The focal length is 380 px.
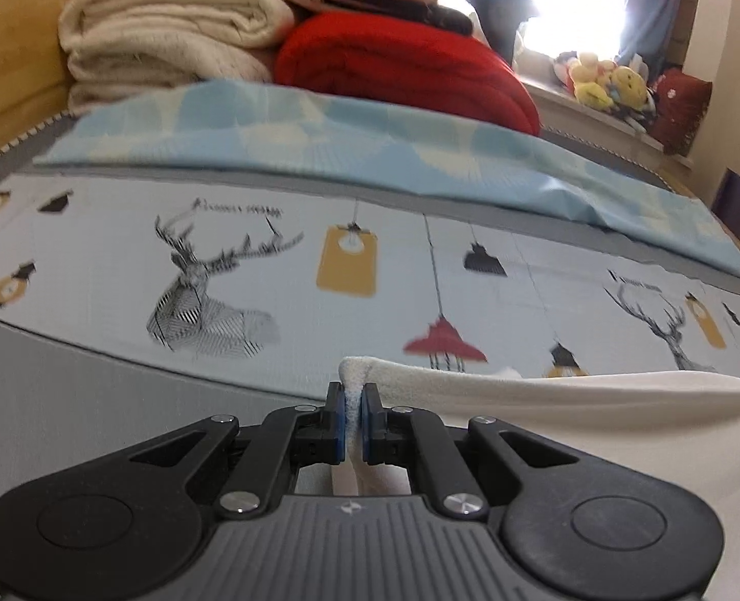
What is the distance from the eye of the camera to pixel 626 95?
109.0 centimetres

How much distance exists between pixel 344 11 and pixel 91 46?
1.958 feet

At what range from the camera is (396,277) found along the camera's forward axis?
1.371 feet

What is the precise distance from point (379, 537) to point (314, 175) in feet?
1.853

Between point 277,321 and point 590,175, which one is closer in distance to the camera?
point 277,321

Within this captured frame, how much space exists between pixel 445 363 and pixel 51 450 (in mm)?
345

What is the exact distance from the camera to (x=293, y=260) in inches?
16.14

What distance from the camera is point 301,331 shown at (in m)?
0.338

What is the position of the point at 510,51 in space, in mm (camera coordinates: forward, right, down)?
(789, 372, -646)

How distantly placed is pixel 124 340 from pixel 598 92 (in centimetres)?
154.4

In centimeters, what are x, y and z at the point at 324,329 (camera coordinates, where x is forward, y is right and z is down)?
(34.4, -4.1, 2.6)

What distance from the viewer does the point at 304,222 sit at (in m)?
0.469

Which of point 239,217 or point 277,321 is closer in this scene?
point 277,321

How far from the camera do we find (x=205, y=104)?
609mm

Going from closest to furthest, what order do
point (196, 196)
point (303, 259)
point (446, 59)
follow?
point (303, 259)
point (196, 196)
point (446, 59)

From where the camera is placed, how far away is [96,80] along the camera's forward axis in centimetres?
61.4

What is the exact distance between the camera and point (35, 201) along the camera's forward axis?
41.9 cm

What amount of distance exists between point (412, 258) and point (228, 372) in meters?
0.254

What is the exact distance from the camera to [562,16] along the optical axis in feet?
4.879

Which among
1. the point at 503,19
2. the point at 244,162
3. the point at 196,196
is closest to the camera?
the point at 196,196

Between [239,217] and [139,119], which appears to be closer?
[239,217]

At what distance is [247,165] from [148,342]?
353 mm

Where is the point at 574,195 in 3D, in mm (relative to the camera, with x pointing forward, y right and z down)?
(616, 381, -193)
